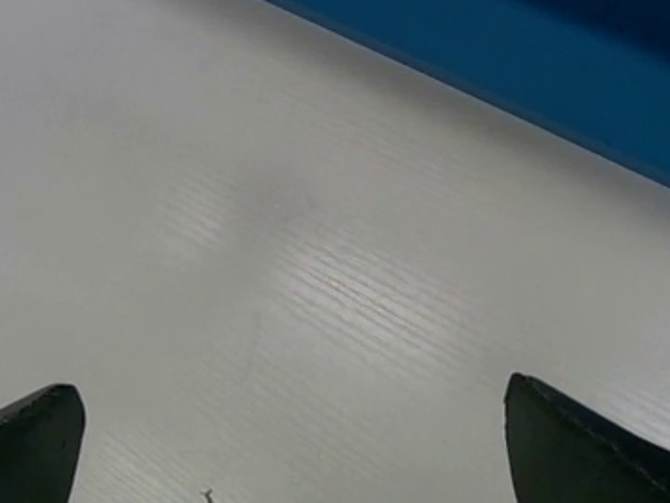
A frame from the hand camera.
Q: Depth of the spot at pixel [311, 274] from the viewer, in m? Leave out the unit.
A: 0.369
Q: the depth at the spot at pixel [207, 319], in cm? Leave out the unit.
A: 37.4
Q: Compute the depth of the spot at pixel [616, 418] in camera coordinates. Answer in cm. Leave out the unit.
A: 32.2
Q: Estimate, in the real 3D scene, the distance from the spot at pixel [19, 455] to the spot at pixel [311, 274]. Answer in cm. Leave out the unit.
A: 25.9
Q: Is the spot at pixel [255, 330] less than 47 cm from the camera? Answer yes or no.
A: yes
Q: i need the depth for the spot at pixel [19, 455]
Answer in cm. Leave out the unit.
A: 11.4
